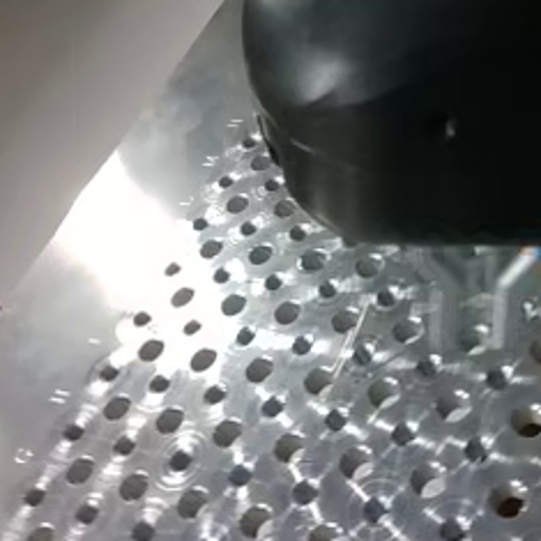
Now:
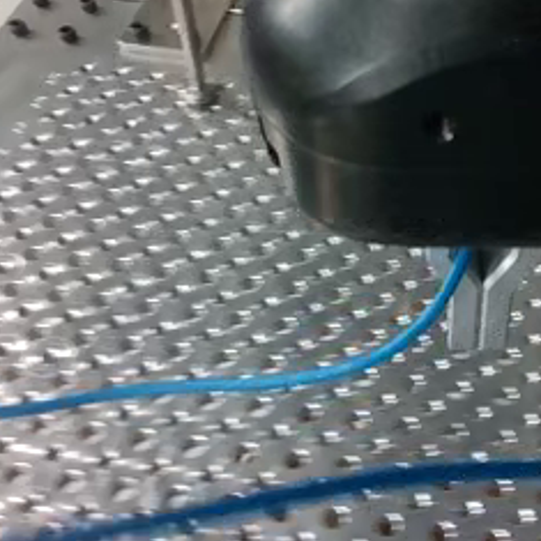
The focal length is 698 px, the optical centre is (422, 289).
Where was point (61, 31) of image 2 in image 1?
out of view
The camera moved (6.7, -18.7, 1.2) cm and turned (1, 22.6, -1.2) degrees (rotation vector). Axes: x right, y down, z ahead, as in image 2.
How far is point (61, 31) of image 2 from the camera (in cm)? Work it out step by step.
Same point in image 1: out of view, so can't triangulate
Estimated depth ≈ 41.4 cm
